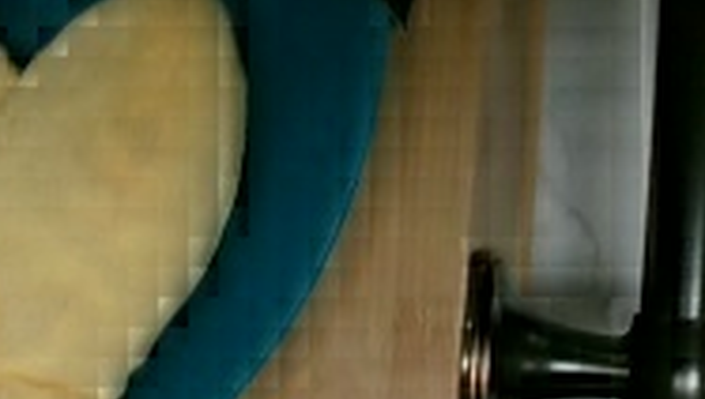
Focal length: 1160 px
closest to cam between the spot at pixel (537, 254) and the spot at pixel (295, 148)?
The spot at pixel (295, 148).
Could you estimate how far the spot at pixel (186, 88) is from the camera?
Approx. 21.5 cm.
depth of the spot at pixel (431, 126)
Approx. 24.2 cm.
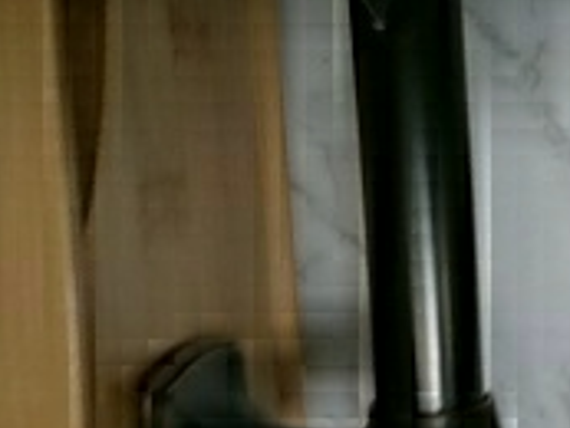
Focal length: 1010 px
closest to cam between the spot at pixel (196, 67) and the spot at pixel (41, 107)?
The spot at pixel (41, 107).
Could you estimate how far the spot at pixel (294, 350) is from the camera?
Approx. 27.6 cm.
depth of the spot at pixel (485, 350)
Approx. 27.4 cm.
